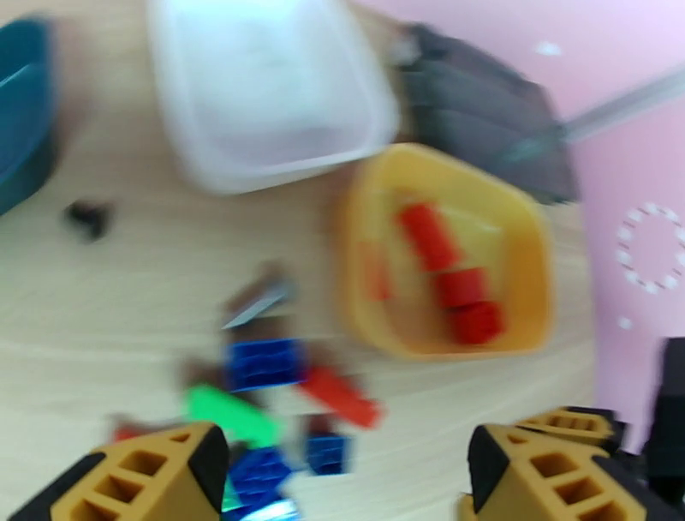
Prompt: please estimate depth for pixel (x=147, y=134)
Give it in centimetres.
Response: 23.3 centimetres.

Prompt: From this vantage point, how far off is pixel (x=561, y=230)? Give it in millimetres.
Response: 497 millimetres.

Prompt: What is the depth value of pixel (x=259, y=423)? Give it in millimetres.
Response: 212 millimetres.

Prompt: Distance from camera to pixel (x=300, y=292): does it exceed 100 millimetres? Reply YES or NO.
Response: YES.

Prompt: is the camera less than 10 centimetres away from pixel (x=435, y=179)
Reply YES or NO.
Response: NO.

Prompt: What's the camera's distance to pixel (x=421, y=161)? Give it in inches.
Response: 11.1 inches.

